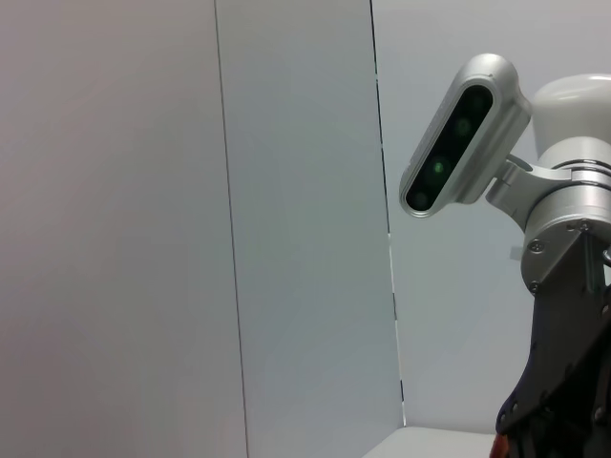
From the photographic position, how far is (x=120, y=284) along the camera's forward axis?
1.625 feet

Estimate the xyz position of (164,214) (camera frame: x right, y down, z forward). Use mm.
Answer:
(-125, -16, 543)

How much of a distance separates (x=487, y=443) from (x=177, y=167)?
1.959 feet

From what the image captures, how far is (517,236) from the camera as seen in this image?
0.846 metres

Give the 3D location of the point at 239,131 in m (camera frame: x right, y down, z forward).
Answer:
(-0.066, -0.111, 0.643)

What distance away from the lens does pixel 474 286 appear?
879mm

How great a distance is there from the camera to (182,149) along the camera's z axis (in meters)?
0.569

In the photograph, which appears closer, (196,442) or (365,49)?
(196,442)

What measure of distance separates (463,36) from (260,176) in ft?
1.377

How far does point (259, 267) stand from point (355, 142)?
305 mm

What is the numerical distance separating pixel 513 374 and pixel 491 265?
16.1 centimetres

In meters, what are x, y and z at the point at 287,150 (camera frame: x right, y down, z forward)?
(-0.014, -0.101, 0.719)

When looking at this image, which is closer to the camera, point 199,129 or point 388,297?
point 199,129

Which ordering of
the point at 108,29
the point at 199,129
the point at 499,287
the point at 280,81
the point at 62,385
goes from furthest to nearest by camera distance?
1. the point at 499,287
2. the point at 280,81
3. the point at 199,129
4. the point at 108,29
5. the point at 62,385

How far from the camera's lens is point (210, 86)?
0.609 metres

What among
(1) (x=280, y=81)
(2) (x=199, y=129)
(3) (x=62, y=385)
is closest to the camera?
(3) (x=62, y=385)

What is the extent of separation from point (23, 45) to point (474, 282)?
67.8 cm

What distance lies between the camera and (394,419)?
0.909 metres

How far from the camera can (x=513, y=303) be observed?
852 millimetres

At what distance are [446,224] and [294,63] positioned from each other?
34.4 cm

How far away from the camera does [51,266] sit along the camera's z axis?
17.46 inches

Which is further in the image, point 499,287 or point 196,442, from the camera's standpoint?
point 499,287

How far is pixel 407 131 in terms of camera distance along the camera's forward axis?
0.921 meters
